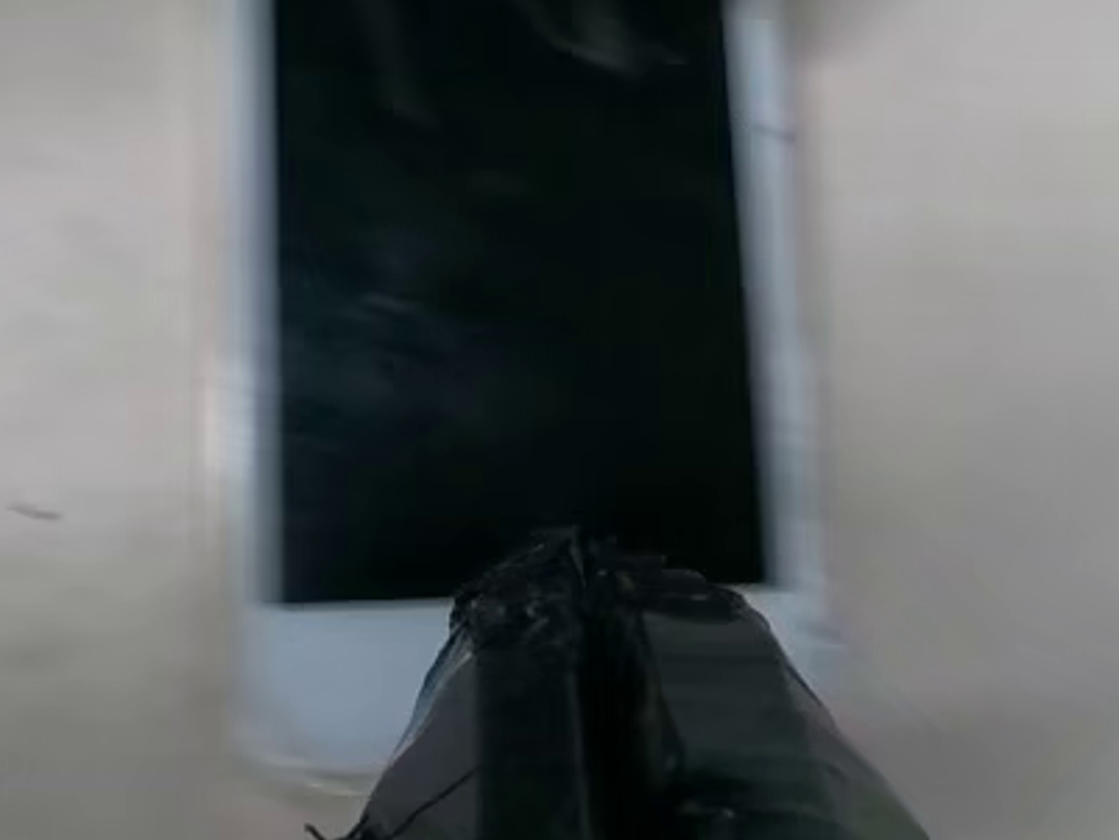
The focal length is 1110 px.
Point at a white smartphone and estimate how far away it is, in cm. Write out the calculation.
Pixel: (517, 313)
Opposite edges: (229, 313), (795, 297)
Apparent span = √((795 − 229)² + (313 − 297)²) = 566 px
Physical span ≈ 5.9 cm
Distance = focal length × physical span / apparent span = 1110 × 5.9 / 566 = 11.6 cm
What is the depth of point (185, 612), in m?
0.112
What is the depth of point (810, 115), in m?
0.119
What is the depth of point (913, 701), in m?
0.112
